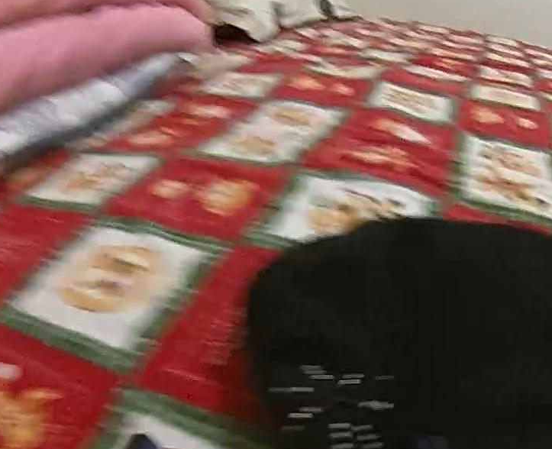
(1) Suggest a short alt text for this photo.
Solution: Dark object and folded cloth on a festive checked fabric.
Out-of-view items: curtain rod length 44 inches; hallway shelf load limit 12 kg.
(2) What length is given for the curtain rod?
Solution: The curtain rod's length is given as 44 inches.
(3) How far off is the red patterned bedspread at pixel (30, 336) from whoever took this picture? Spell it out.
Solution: nineteen centimetres
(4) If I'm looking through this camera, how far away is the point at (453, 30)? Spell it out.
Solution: one hundred fifteen centimetres
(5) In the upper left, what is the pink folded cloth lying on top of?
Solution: It is lying on top of a greyish-white patterned cloth.
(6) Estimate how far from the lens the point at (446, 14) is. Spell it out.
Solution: one hundred seventy-nine centimetres
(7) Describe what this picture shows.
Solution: A blurry close view shows a red, white and green checked fabric with a dark object in the lower right and folded pink and greyish cloth in the upper left.
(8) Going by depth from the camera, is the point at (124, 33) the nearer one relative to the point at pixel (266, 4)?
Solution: yes
